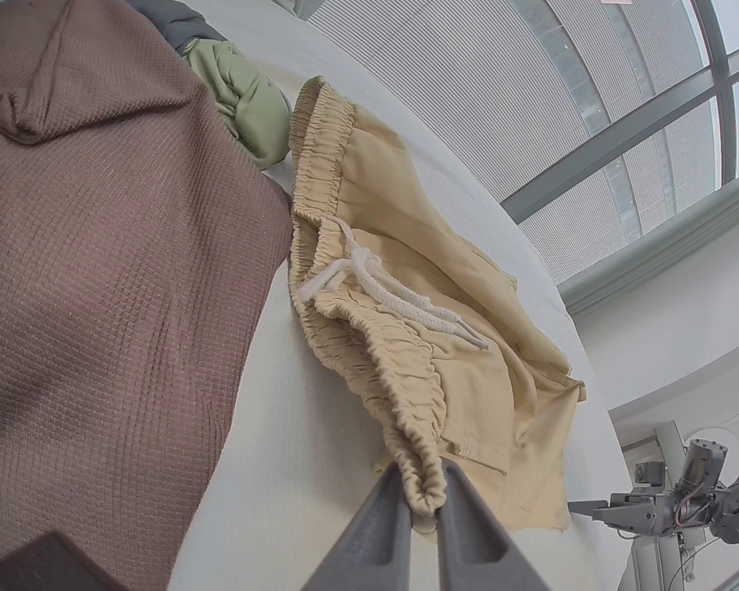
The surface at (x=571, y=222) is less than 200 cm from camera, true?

yes

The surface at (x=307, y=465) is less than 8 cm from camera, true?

no

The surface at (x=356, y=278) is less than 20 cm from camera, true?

yes

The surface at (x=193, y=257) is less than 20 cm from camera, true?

yes

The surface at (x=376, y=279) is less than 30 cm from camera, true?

yes

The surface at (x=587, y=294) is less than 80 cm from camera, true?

no

